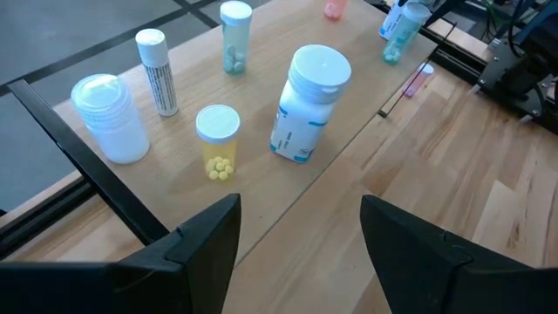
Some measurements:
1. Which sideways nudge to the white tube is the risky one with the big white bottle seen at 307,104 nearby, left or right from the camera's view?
right
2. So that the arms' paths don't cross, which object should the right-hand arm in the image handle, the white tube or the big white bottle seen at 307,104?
the big white bottle
